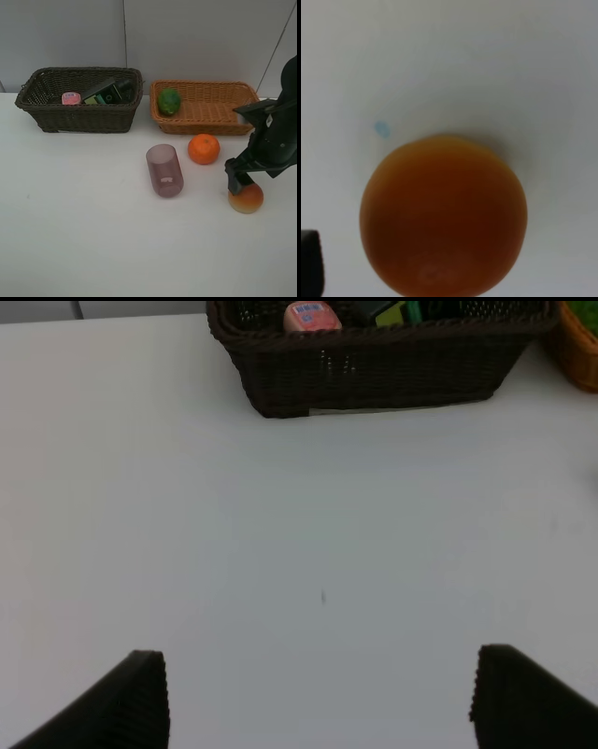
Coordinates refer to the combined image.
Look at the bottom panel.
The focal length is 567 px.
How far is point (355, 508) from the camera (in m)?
0.484
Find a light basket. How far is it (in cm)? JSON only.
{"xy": [581, 349], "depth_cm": 54.4}
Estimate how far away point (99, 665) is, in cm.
39.9
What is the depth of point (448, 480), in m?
0.504
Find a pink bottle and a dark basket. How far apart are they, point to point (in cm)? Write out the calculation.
Pink bottle: pixel (308, 317), depth ≈ 55.6 cm
Dark basket: pixel (374, 372), depth ≈ 50.8 cm
Offset in the image plane ≈ 8.8 cm
Depth offset = 55.6 - 50.8 = 4.8 cm
Total distance = sqrt(offset in the image plane^2 + depth offset^2) = sqrt(8.8^2 + 4.8^2) = 10.0 cm
